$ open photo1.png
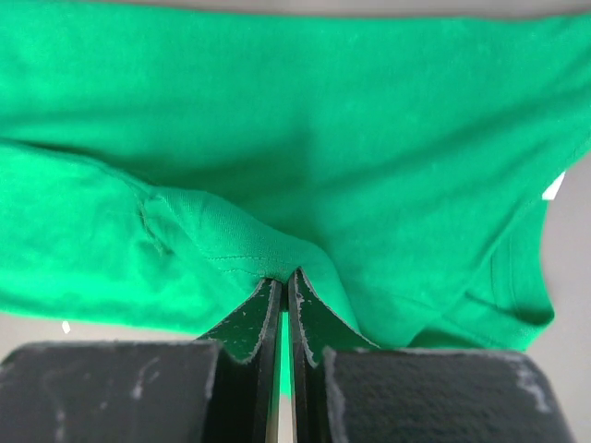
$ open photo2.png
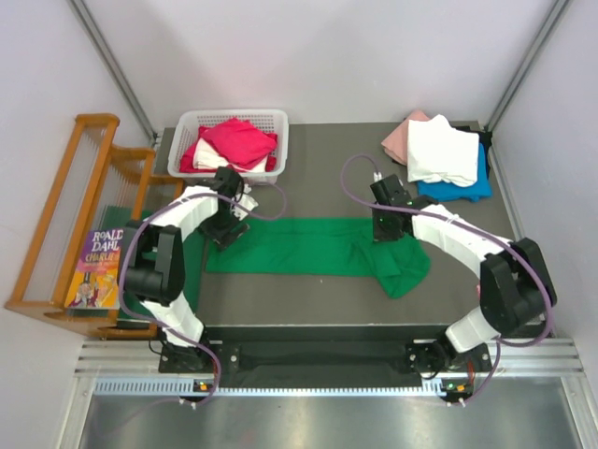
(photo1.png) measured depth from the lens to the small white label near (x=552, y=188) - 18.1 centimetres.
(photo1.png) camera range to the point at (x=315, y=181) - 18.6 centimetres.
